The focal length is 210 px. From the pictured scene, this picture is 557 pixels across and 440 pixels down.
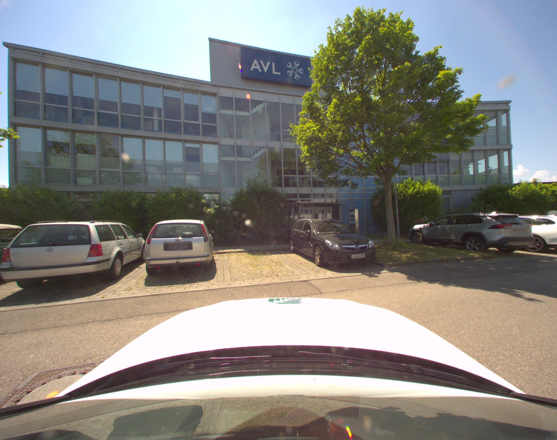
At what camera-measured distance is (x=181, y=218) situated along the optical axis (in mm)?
10534

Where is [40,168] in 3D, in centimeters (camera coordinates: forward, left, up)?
(1182, 1375, 280)

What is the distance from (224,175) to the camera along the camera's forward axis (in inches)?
645

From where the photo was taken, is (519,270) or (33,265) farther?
(519,270)

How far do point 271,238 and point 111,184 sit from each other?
10.6 meters

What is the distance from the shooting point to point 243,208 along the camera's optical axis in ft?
38.3

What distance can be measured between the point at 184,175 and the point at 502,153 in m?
28.2

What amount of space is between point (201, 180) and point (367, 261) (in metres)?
12.7

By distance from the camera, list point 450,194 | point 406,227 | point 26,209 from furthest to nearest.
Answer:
point 450,194 > point 406,227 > point 26,209

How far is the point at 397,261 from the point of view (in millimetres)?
6578

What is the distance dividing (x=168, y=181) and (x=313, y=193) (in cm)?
1075

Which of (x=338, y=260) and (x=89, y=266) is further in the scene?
(x=338, y=260)

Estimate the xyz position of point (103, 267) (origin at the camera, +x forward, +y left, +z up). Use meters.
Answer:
(4.72, 4.05, -1.08)

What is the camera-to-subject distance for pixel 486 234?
26.2 ft

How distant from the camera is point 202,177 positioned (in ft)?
48.5

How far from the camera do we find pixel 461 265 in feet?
21.2

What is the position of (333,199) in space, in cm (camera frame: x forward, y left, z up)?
(1785, -436, 159)

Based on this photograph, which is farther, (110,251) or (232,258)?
(232,258)

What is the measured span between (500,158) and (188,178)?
89.6ft

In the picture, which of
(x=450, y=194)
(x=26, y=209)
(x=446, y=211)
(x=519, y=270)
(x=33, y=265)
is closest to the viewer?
(x=33, y=265)

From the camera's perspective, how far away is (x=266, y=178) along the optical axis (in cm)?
1765

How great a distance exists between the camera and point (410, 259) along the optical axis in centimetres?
681

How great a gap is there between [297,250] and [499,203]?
16977 mm
